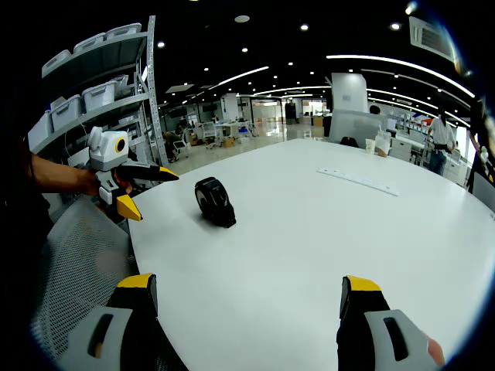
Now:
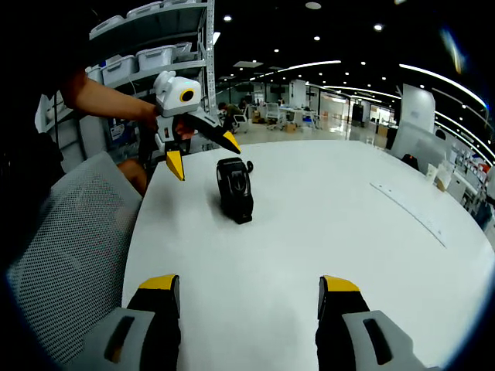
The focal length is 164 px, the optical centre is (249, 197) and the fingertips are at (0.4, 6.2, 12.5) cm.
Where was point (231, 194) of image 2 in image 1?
[216, 206]
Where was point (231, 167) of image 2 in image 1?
[210, 185]
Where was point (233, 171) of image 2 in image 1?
[213, 187]
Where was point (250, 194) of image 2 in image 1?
[229, 203]
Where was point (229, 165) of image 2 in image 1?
[207, 184]
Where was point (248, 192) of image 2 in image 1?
[227, 201]
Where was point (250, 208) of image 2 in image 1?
[232, 213]
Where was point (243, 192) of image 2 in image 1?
[224, 202]
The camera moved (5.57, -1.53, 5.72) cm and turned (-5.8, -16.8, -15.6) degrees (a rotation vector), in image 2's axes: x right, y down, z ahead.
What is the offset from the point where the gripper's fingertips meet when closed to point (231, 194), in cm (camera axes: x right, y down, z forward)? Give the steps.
Same point in image 1: (216, 206)
Lens distortion: small
With the camera's turn undone = (216, 206) rotated by (5.8, 16.8, 15.6) degrees = (265, 187)
Shift in x = 265 - 231 = 34 px
Pixels from centre = 265 - 249 = 16 px
Depth = (focal length × move right - pixels from centre × move ahead) / shift = (164 × 5.57 - 16 × 5.72) / 34 = (913.48 - 91.52) / 34 = 821.96 / 34 = 24.2 cm
Right of the camera = (x - centre x) × depth / focal length = (231 - 249) × 24.2 / 164 = -2.7 cm
Down from the camera = (y - centre y) × depth / focal length = (194 - 197) × 24.2 / 164 = -0.4 cm
From the fingertips = (right, down, depth) - fingertips = (-2.7, -0.4, 24.2) - (0.4, 6.2, 12.5) = (-3.1, -6.6, 11.7) cm
Between the fingers? no
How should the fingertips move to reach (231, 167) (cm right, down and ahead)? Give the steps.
Same point in image 1: (210, 185)
Lens distortion: small
With the camera's turn undone = (210, 185) rotated by (5.8, 16.8, 15.6) degrees = (265, 165)
Shift in x = 265 - 231 = 34 px
Pixels from centre = 265 - 249 = 16 px
Depth = (focal length × move right - pixels from centre × move ahead) / shift = (164 × 5.57 - 16 × 5.72) / 34 = (913.48 - 91.52) / 34 = 821.96 / 34 = 24.2 cm
Right of the camera = (x - centre x) × depth / focal length = (231 - 249) × 24.2 / 164 = -2.7 cm
Down from the camera = (y - centre y) × depth / focal length = (167 - 197) × 24.2 / 164 = -4.4 cm
From the fingertips = (right, down, depth) - fingertips = (-2.7, -4.4, 24.2) - (0.4, 6.2, 12.5) = (-3.1, -10.6, 11.7) cm
Between the fingers? no
